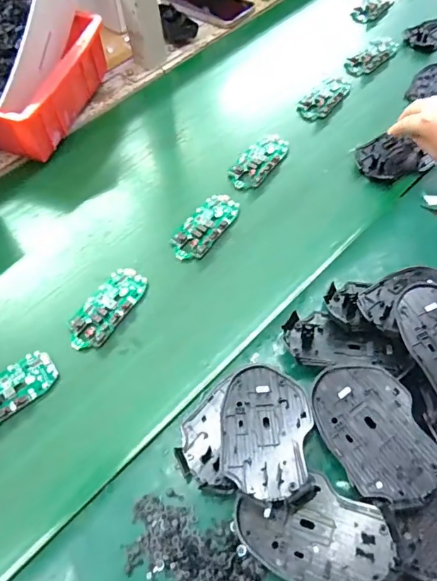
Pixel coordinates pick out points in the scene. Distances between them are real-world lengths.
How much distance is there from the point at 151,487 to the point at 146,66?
0.585m

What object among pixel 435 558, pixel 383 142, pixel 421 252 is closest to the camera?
pixel 435 558

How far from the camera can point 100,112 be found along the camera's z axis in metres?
0.643

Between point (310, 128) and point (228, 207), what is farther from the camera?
point (310, 128)

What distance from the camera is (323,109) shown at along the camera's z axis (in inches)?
23.98

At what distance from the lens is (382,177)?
53.4 cm

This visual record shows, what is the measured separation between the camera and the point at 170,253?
0.500 m

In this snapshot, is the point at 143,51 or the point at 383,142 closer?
the point at 383,142

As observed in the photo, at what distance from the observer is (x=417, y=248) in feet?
1.600

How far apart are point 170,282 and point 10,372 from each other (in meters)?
0.178

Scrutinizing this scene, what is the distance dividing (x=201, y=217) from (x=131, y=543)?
0.333 metres

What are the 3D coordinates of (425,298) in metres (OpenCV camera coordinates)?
(0.177, 0.007, 0.388)

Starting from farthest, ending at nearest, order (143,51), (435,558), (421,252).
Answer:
(143,51), (421,252), (435,558)

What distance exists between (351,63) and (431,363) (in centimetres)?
50.4

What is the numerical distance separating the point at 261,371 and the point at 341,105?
0.424 m

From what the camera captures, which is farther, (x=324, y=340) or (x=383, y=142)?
(x=383, y=142)

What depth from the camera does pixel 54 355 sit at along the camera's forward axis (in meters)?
0.440

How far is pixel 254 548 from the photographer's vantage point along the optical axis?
334 millimetres

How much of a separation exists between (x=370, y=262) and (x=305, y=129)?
0.758 ft

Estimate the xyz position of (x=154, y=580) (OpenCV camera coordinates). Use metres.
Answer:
(-0.047, 0.215, 0.334)

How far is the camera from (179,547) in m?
0.341

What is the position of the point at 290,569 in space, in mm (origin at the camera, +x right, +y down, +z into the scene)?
(51, 198, 322)

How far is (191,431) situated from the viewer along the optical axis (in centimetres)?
38.7
